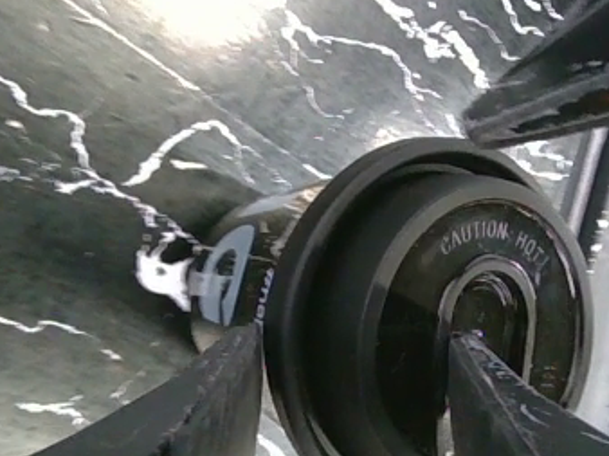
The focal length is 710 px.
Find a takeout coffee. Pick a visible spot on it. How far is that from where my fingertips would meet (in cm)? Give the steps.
Where the fingertips would meet: pixel (357, 352), depth ≈ 14.9 cm
Takeout coffee: pixel (393, 363), depth ≈ 13.9 cm
Ahead = object depth − fingertip depth = 13.9 − 14.9 = -1.0 cm
Right of the fingertips ≈ 0.7 cm
Down from the fingertips ≈ 0.1 cm
Straight-line distance = √(ahead² + right² + down²) = √((-1.0)² + 0.7² + 0.1²) = 1.2 cm
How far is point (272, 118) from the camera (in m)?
0.242
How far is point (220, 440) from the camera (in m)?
0.104
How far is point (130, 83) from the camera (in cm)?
20.6
